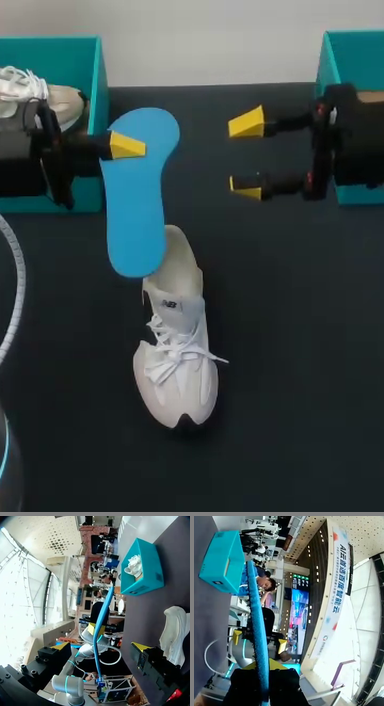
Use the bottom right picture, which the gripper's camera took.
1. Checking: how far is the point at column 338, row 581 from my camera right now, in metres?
around 6.127 m
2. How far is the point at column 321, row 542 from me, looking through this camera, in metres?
around 6.202 m
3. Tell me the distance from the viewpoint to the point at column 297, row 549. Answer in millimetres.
around 7516 mm
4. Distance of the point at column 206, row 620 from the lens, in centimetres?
around 46.1 cm
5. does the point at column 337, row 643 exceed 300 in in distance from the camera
no
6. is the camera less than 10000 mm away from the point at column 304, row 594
yes
